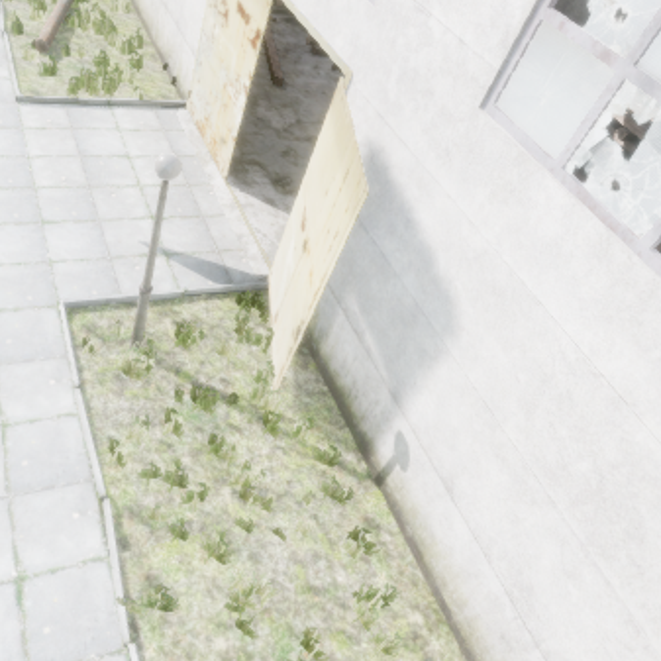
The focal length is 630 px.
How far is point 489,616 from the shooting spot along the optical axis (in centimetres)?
758

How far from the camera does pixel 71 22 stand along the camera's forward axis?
15.1m

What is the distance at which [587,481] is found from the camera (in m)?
6.23

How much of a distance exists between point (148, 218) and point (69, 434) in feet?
15.7

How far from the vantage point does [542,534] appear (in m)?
6.77

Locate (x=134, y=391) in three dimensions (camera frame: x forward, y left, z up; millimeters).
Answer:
(8755, 2836, -860)

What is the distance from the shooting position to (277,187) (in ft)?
43.1

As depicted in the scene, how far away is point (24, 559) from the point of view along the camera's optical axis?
6.83 meters

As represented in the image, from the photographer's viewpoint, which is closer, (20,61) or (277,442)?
(277,442)

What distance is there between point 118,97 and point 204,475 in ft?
31.8

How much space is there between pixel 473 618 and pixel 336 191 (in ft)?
17.4

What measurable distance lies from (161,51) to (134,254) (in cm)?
765

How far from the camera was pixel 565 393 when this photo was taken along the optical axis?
630 centimetres

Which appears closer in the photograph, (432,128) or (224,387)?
(432,128)

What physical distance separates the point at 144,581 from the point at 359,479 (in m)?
3.30

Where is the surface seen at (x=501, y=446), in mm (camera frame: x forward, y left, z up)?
(7085, -1748, -1198)

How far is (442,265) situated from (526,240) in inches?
48.6

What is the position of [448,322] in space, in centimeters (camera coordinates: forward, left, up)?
(753, -131, 12)

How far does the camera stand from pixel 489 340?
7.02m

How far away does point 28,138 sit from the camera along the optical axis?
11.7 m

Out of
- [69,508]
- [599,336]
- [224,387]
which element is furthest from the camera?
[224,387]

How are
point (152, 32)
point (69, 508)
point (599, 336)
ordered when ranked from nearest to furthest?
point (599, 336)
point (69, 508)
point (152, 32)

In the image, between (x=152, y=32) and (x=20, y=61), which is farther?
(x=152, y=32)
